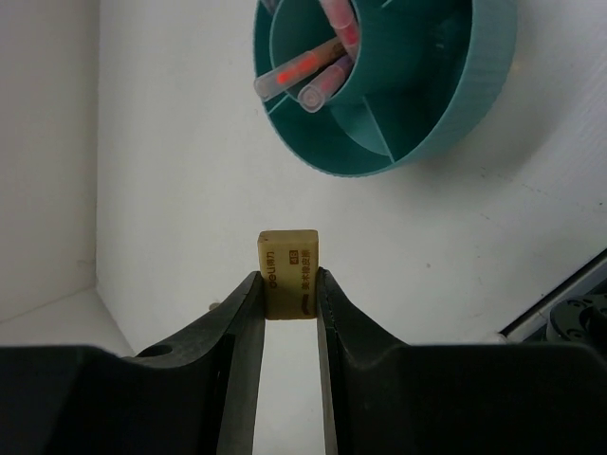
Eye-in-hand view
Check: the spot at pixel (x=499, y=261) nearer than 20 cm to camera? Nope.
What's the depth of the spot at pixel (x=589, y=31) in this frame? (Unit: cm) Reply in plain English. Measured from the camera, the spot at pixel (x=589, y=31) is 21.0 cm away.
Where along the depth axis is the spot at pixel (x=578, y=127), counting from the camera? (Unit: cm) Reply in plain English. In this image, the depth of the spot at pixel (x=578, y=127) is roughly 22.5 cm.
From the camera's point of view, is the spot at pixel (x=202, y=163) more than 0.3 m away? Yep.
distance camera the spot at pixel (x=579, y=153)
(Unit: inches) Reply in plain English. Along the camera's viewing axis, the spot at pixel (x=579, y=153) is 9.0 in out.
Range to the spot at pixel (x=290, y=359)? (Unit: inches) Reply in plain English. Measured from the camera, the spot at pixel (x=290, y=359) is 19.2 in away.
